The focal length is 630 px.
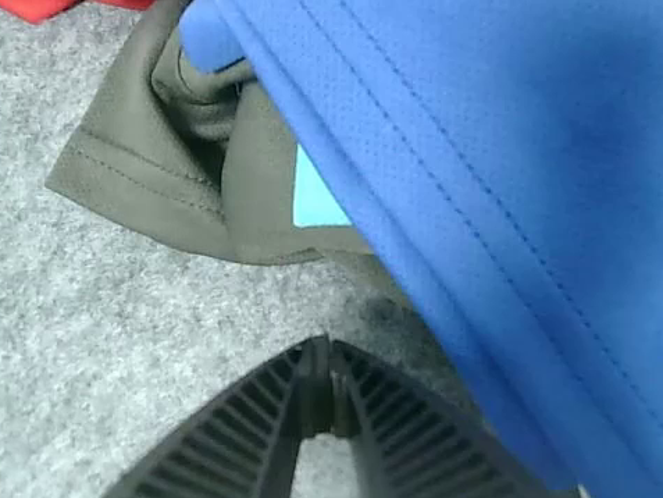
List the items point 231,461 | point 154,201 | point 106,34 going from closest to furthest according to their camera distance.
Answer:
point 231,461 → point 154,201 → point 106,34

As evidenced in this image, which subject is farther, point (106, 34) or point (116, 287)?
point (106, 34)

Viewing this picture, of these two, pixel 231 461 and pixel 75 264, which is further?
pixel 75 264

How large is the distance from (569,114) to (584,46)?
0.038ft

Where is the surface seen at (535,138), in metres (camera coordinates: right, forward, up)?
(0.033, 0.101, 0.018)

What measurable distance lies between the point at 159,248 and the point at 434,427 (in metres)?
0.107

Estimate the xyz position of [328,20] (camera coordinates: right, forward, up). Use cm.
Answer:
(0.0, 11.1, 4.1)

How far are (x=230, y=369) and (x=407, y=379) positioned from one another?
67mm

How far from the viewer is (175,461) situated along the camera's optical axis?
95 millimetres

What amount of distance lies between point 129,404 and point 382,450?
95 mm

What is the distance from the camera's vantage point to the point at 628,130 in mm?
99

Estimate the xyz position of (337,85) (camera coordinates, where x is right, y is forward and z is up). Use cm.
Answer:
(0.1, 10.8, 2.8)

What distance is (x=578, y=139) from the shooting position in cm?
10.0

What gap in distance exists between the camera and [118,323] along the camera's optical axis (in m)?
0.176

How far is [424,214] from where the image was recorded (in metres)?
0.101

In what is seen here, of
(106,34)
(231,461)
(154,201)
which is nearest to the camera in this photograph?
(231,461)

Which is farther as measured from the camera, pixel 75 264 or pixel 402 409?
pixel 75 264

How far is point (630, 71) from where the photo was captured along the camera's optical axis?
100mm

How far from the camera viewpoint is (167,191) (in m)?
0.165

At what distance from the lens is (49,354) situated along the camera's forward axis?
17.7cm

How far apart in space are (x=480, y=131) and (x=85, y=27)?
0.154 metres

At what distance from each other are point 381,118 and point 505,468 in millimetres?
58

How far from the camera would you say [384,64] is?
0.107 metres
